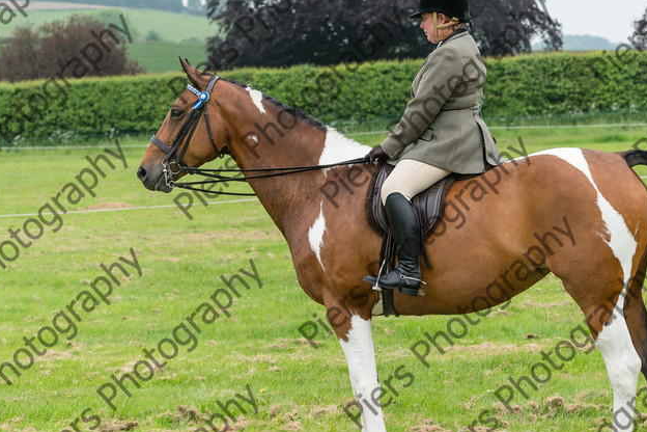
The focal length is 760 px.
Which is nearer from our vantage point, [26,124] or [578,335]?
[578,335]

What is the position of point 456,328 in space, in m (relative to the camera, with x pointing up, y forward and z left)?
(-1.22, 8.15, -1.44)

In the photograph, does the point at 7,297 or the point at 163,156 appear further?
the point at 7,297

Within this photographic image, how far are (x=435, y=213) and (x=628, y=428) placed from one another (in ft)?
5.95

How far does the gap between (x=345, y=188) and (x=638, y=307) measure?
6.89ft

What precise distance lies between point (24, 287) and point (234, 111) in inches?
273

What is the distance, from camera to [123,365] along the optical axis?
302 inches

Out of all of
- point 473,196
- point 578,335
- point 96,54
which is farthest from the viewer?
point 96,54

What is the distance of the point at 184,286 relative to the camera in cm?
1085

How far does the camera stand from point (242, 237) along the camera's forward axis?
13738 mm

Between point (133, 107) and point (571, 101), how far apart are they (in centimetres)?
1720

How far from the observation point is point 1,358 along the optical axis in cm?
802

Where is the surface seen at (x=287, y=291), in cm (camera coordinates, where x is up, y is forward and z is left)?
(-101, 1028, 48)

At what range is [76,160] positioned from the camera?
26.7 metres

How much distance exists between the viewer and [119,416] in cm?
631

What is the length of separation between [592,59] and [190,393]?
970 inches

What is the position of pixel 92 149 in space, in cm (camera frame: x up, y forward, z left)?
(251, 2921, 867)

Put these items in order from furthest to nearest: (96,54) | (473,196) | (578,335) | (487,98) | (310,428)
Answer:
(96,54), (487,98), (578,335), (310,428), (473,196)

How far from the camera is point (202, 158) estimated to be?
18.0ft

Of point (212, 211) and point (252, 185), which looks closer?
point (252, 185)

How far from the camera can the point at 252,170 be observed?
5.43m

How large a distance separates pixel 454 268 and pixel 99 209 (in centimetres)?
1368

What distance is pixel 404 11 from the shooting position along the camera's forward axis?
3240 centimetres
